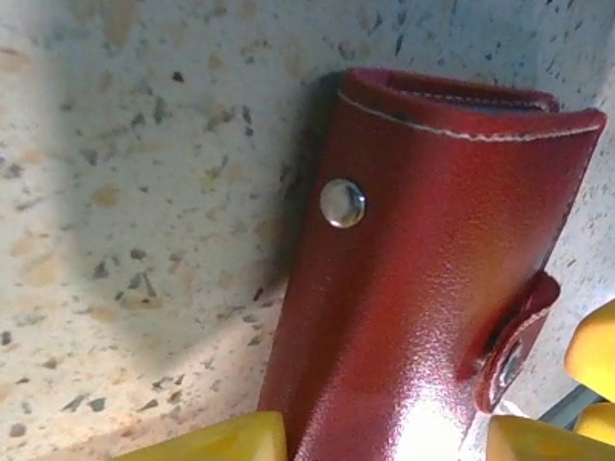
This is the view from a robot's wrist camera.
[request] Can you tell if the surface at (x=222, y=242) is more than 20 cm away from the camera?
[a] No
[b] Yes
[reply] a
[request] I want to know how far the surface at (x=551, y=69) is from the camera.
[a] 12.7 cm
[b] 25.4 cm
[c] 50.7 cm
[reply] a
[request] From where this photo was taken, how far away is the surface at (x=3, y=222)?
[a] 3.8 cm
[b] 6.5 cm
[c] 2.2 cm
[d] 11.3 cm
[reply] b
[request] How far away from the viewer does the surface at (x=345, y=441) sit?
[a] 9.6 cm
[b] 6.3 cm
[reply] a
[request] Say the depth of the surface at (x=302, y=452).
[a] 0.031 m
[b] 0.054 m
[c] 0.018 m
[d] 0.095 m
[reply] d
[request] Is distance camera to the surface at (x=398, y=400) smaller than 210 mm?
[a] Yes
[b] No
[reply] a
